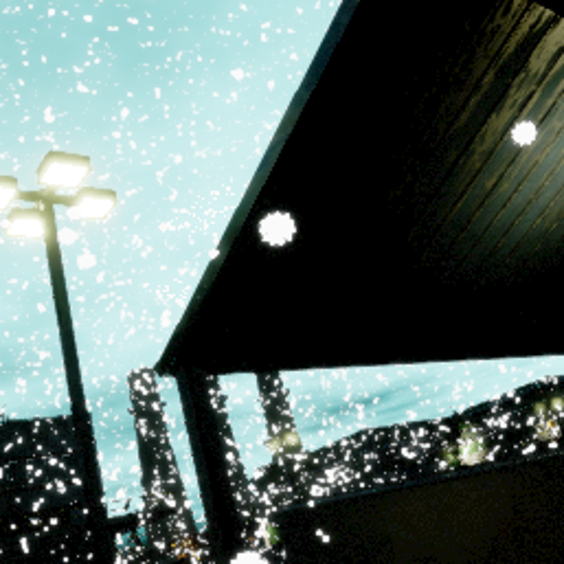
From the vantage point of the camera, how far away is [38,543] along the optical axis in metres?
40.6

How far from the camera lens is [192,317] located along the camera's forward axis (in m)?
7.93

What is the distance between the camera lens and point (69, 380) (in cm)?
1113

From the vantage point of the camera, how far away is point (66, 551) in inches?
1633

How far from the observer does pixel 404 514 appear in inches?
630

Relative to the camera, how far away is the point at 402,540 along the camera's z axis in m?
16.0

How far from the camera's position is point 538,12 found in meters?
7.11

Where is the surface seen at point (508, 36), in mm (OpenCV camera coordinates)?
(2317, -2489, 7141)

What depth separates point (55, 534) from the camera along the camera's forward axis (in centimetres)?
3850

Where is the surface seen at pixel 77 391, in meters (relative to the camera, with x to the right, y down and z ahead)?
(-3.17, 1.73, 11.05)

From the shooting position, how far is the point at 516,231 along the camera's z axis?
9891 mm
